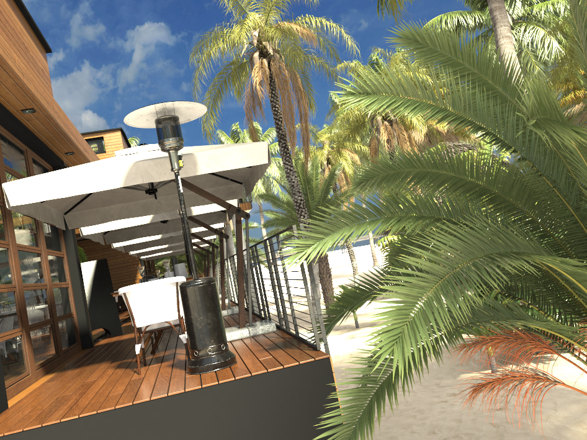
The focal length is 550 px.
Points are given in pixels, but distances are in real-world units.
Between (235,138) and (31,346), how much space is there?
156 feet

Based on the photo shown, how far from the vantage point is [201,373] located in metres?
4.29

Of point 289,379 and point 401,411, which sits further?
point 401,411

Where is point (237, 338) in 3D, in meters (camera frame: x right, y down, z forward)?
(-0.60, 1.26, 5.88)

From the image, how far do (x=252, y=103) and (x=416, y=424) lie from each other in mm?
15894

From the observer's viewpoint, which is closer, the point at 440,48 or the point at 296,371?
the point at 296,371

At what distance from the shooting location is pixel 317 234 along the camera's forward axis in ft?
14.1

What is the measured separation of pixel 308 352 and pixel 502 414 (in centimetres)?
402

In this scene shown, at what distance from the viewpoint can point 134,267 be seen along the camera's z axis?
21362 mm

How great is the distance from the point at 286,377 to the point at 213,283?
0.99 meters

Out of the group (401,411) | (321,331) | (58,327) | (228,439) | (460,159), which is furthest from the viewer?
(401,411)

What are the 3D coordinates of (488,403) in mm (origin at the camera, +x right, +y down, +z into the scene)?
(2687, 2528, 7692)

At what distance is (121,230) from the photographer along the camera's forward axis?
34.2ft

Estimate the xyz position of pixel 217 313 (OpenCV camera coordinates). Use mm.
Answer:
(-612, 748, 4435)

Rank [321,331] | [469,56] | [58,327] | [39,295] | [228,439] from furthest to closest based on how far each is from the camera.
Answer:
1. [58,327]
2. [39,295]
3. [469,56]
4. [321,331]
5. [228,439]

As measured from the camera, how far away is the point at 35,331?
614 cm

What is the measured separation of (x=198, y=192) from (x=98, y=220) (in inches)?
69.8

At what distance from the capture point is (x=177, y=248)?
56.5 feet

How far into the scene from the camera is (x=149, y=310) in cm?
494

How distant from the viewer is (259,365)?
416 centimetres

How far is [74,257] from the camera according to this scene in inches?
330

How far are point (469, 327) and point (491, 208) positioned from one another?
1.45m
